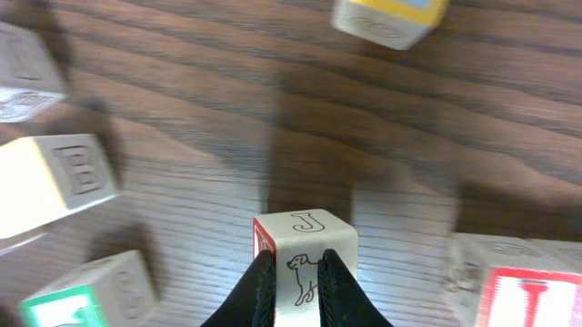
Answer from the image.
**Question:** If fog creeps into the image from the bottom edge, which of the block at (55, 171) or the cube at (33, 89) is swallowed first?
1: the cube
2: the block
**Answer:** 2: the block

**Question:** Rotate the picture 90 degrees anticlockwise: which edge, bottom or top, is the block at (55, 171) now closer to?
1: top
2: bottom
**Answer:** 2: bottom

